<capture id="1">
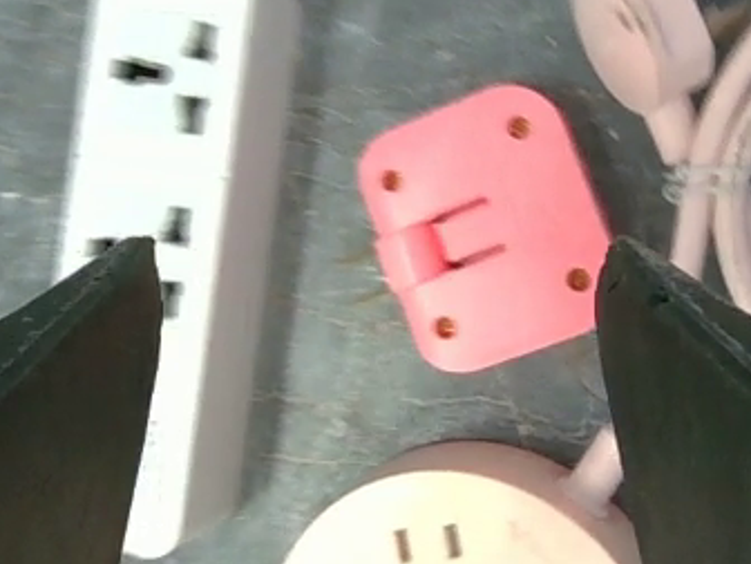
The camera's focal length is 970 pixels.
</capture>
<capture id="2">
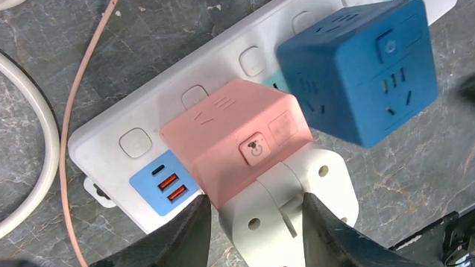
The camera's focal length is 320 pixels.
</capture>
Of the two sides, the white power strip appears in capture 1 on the left.
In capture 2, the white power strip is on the left.
